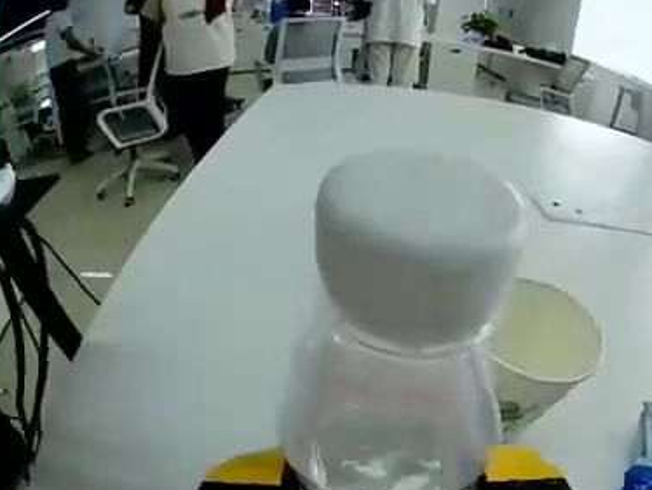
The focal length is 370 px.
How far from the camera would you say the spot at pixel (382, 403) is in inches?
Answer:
3 inches
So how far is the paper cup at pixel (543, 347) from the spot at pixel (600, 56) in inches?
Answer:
169 inches
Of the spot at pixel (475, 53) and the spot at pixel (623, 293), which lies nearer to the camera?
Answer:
the spot at pixel (623, 293)
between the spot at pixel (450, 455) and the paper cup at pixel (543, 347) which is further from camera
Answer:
the paper cup at pixel (543, 347)
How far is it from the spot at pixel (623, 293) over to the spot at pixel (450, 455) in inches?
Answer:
13 inches
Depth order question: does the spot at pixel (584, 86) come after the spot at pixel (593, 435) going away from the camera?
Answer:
yes
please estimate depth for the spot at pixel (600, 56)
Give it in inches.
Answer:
107 inches
